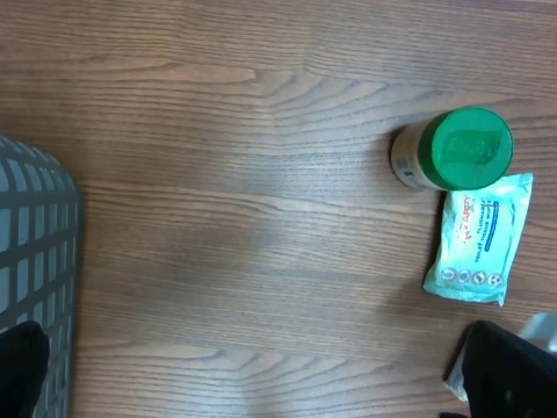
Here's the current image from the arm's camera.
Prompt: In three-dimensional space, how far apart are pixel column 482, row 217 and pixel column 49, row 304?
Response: ~386mm

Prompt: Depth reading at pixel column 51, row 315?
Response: ~281mm

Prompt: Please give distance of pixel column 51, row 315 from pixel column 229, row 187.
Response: ~192mm

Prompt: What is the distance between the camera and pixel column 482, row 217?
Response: ~372mm

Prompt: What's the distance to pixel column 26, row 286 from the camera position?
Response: ~232mm

